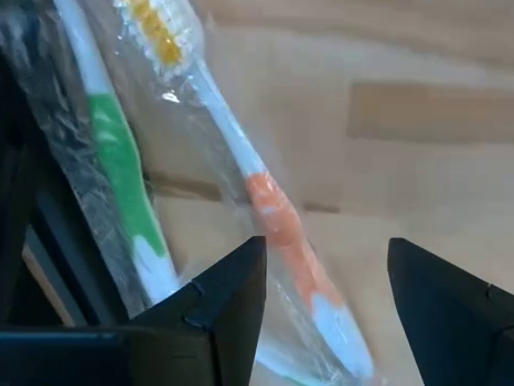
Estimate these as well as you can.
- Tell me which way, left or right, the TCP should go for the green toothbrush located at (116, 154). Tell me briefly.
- The green toothbrush located at (116, 154) lies to the gripper's left.
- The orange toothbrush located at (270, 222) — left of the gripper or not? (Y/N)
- Y
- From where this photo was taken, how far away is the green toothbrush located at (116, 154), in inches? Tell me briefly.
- The range from the camera to the green toothbrush located at (116, 154) is 4 inches.
